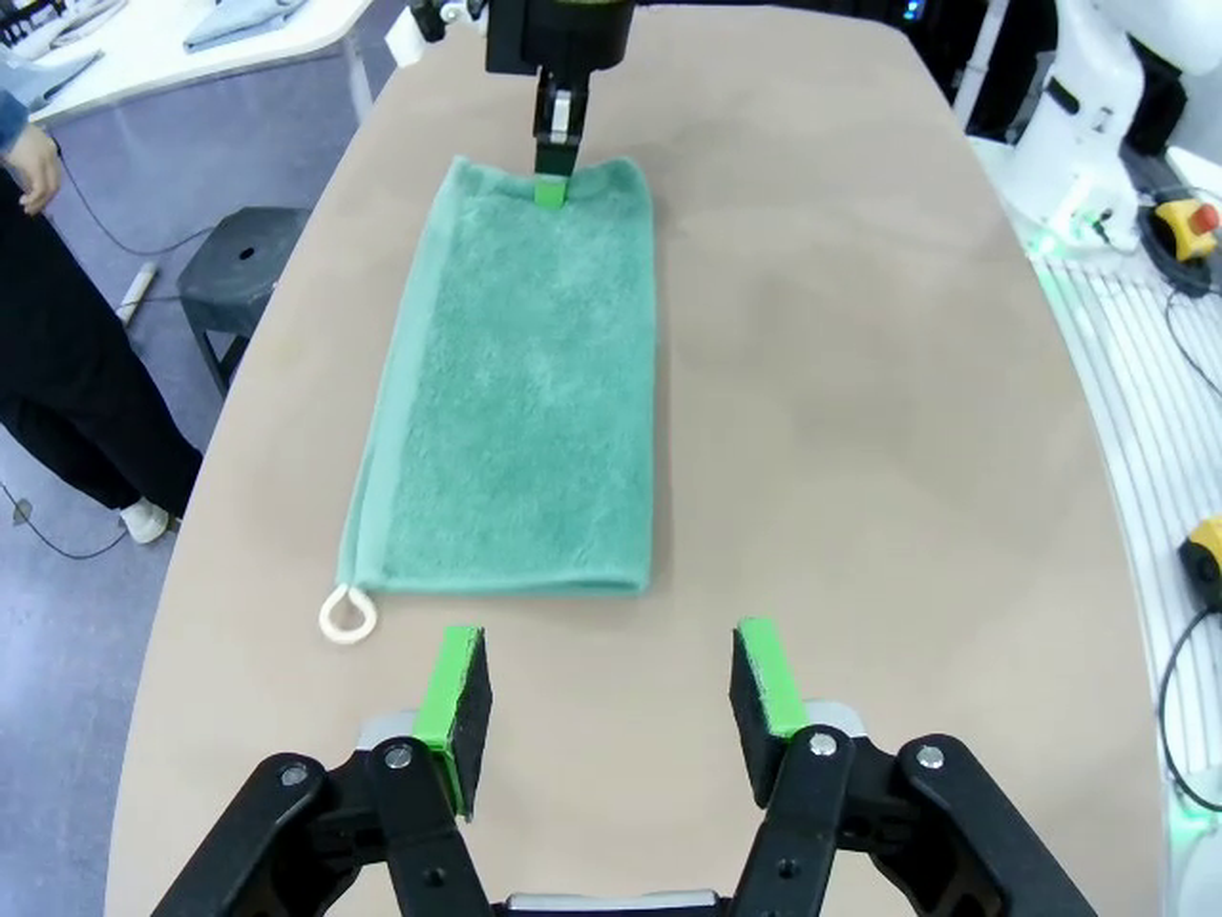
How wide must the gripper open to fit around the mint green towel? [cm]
16.9 cm
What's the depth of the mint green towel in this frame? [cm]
39.0 cm
